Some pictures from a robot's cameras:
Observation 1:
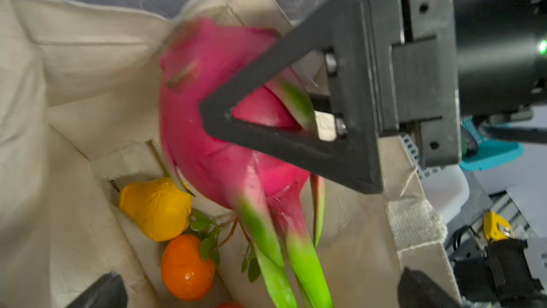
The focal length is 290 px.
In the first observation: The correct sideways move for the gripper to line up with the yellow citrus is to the left.
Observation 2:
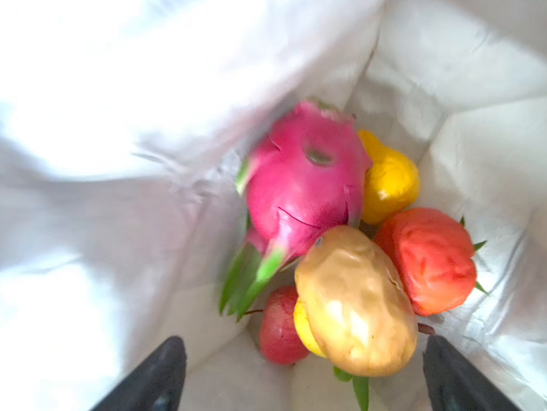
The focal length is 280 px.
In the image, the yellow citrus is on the right.
